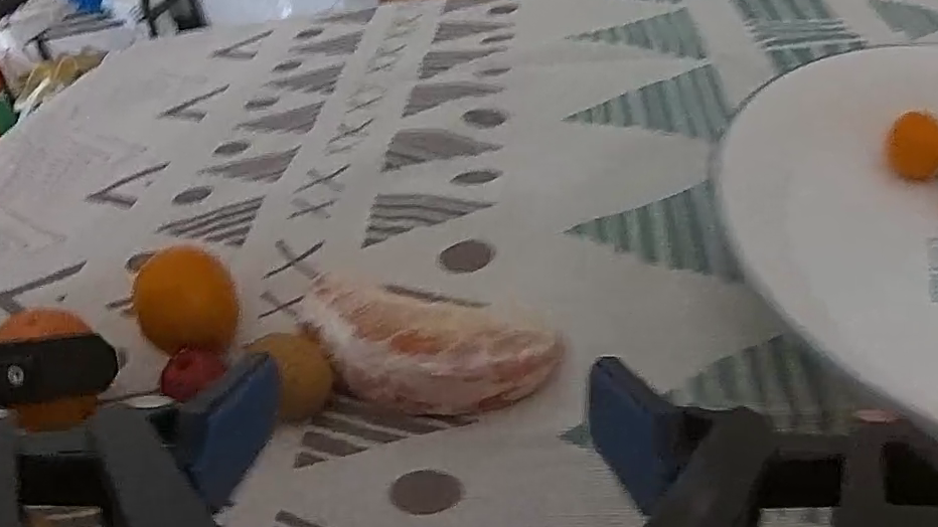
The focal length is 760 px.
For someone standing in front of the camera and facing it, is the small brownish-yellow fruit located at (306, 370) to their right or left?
right
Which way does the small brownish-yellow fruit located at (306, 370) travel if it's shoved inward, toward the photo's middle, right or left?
right
